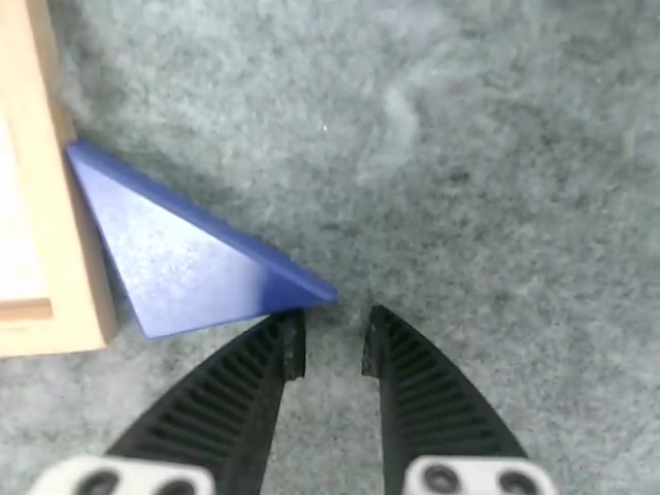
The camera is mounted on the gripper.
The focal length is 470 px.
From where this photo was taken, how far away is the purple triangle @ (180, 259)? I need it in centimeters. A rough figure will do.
11 centimeters.
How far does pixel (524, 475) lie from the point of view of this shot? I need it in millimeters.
74 millimeters.
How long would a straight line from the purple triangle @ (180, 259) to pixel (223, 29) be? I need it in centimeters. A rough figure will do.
5 centimeters.
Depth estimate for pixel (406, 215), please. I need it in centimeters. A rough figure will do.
11 centimeters.
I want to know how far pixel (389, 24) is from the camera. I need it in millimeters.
103 millimeters.
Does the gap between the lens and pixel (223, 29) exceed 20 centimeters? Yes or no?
No.
